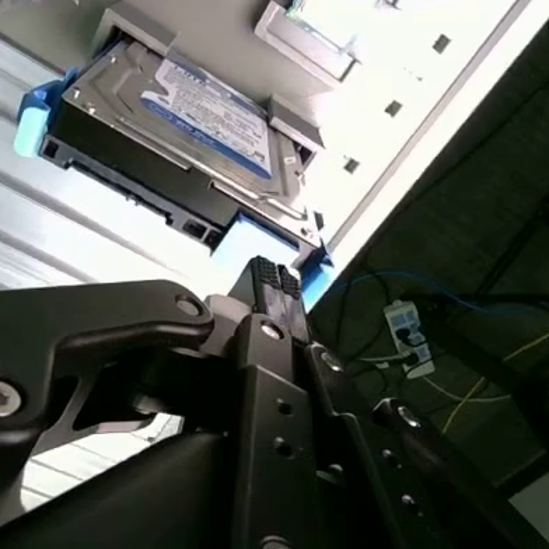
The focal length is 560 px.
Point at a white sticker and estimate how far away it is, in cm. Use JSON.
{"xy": [200, 105], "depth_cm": 24.0}
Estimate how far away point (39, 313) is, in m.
0.09
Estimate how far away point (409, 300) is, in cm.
133.1
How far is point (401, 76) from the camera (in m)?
0.31
